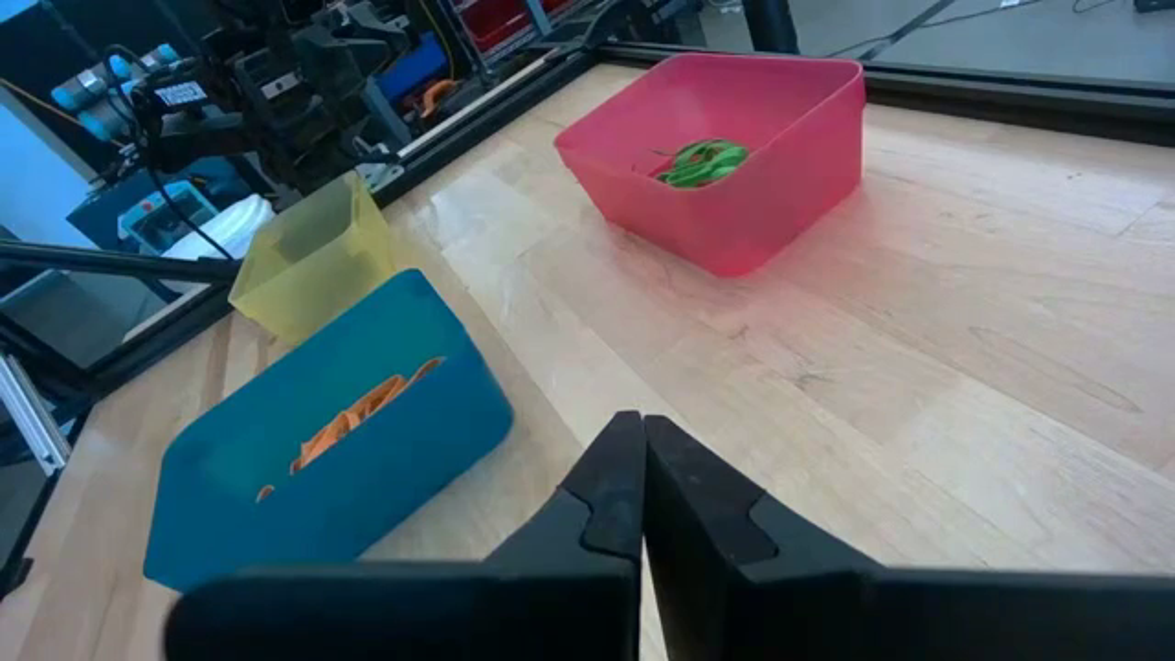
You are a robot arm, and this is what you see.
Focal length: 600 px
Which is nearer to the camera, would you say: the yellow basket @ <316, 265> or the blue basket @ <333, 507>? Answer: the blue basket
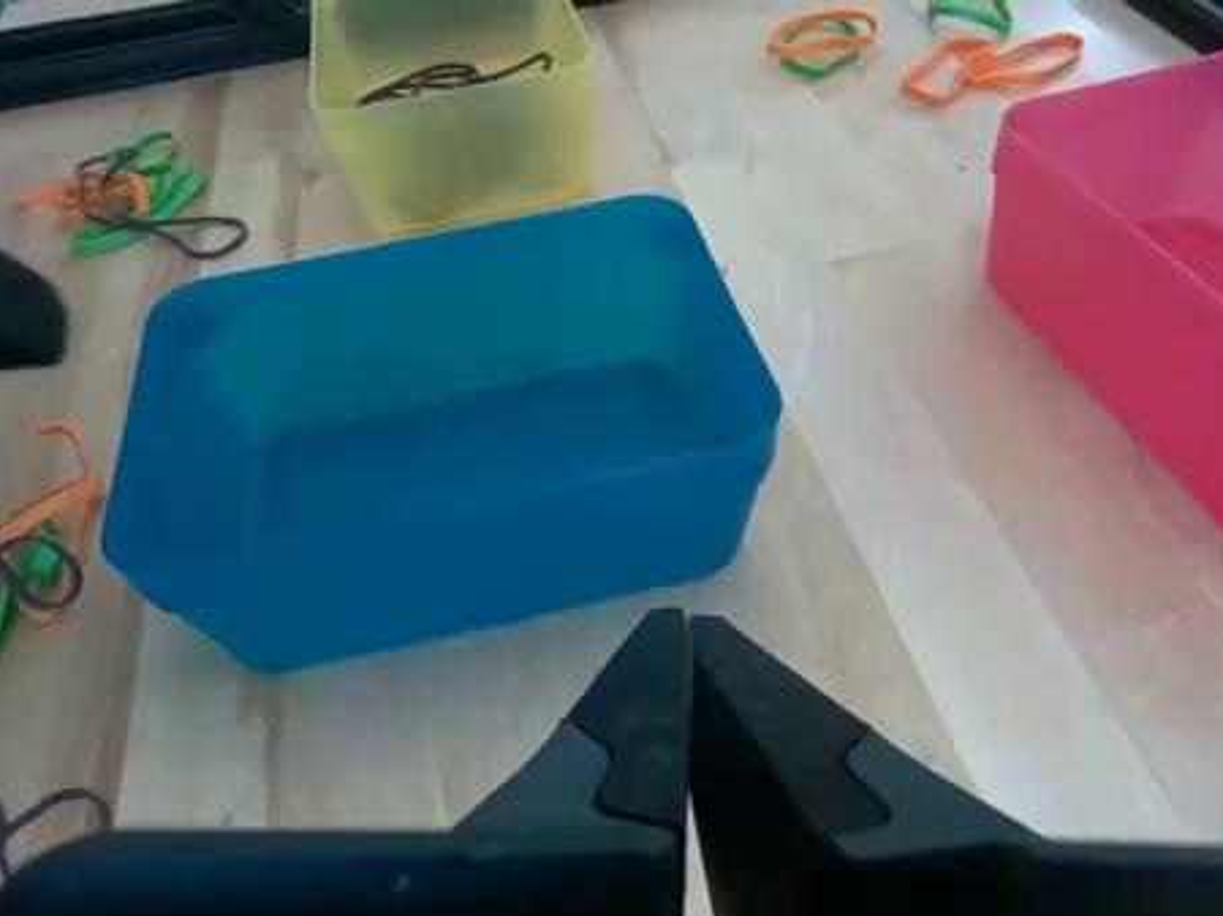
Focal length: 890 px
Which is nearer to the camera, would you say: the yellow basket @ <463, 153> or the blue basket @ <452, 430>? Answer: the blue basket
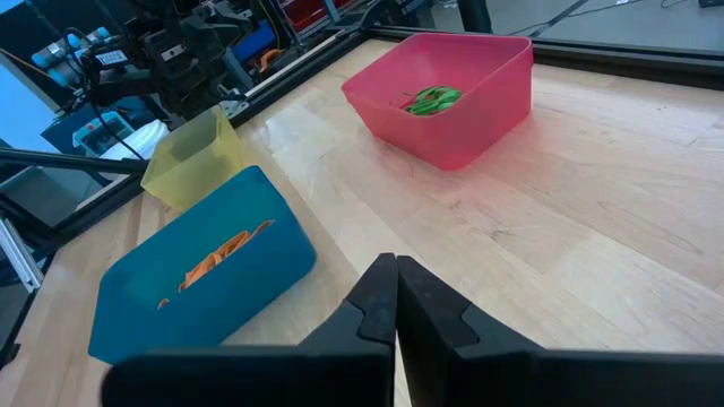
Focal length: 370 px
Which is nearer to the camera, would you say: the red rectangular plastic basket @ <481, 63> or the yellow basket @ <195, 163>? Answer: the red rectangular plastic basket
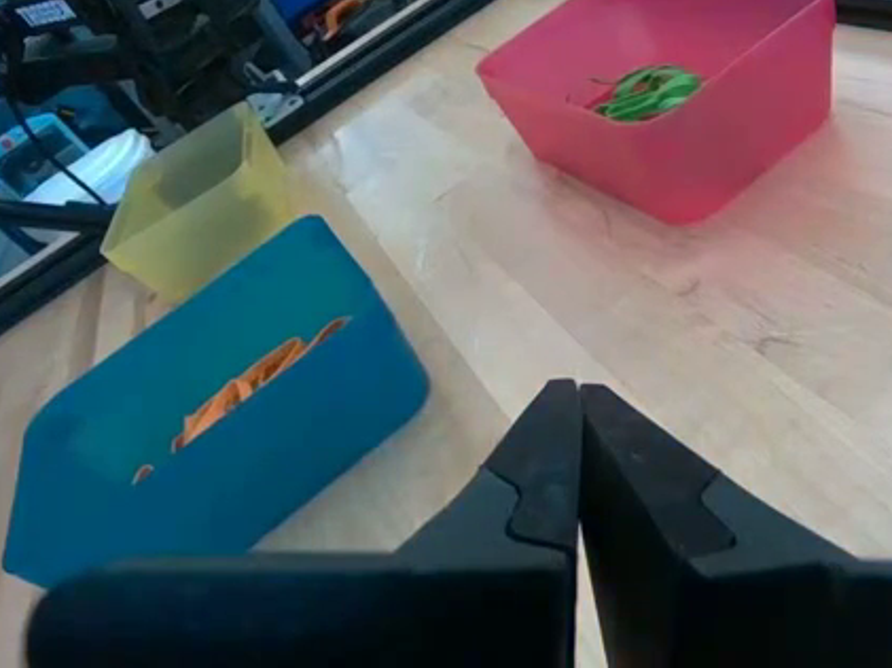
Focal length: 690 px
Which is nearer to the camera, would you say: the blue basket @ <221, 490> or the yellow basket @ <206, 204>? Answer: the blue basket
